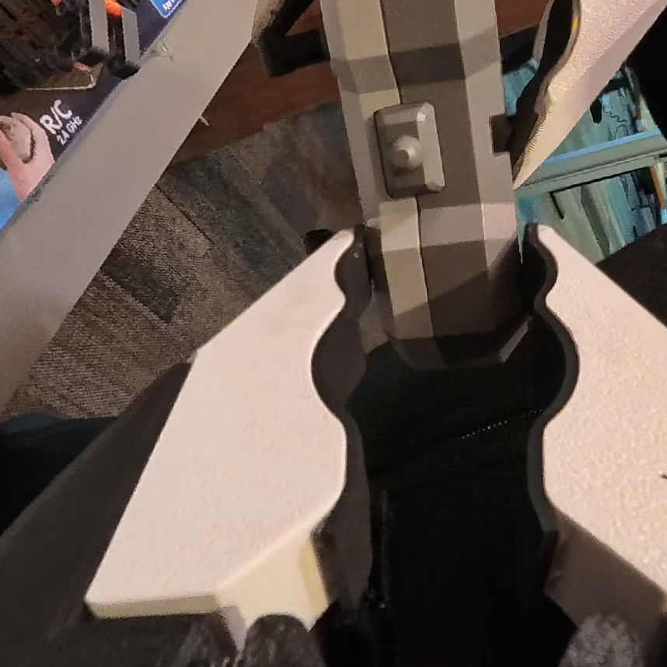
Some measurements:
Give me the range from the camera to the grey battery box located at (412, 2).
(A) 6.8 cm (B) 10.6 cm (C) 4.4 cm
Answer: (B) 10.6 cm
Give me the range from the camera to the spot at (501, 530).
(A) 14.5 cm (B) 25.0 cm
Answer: (B) 25.0 cm
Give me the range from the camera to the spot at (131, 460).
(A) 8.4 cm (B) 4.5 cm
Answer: (A) 8.4 cm
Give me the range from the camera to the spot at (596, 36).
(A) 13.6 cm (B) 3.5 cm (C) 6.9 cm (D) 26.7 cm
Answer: (A) 13.6 cm
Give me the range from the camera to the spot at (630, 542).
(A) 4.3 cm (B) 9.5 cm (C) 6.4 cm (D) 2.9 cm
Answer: (C) 6.4 cm
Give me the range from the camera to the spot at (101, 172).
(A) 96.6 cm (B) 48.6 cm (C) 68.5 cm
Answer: (B) 48.6 cm
